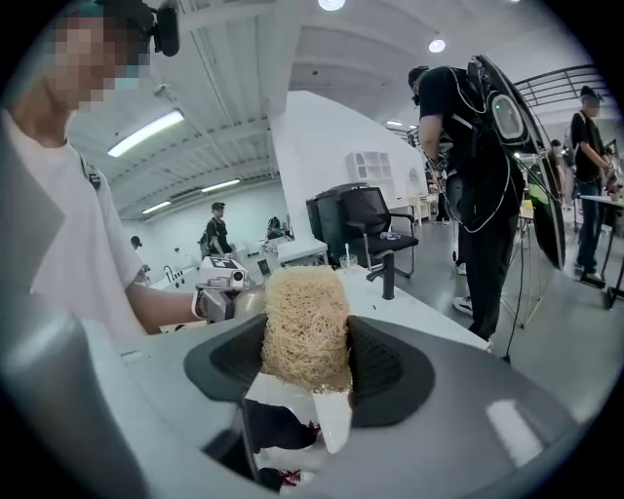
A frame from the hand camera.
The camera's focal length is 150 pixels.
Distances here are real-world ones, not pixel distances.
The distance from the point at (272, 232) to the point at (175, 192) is 330.1 centimetres.
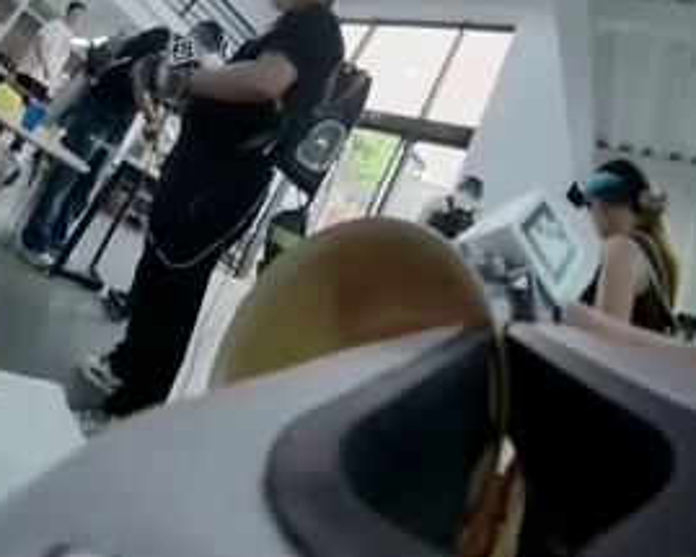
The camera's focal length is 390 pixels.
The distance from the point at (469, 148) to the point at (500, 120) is 48.0 centimetres.
